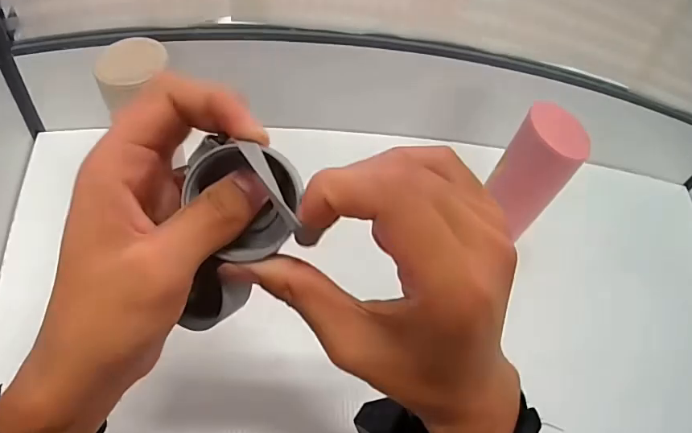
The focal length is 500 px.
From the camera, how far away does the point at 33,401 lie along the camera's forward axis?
0.162m

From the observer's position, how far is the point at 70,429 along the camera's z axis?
180mm

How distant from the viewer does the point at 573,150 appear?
1.211ft

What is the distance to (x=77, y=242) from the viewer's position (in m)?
0.166

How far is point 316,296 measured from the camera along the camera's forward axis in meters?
0.192

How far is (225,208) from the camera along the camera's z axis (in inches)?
7.14
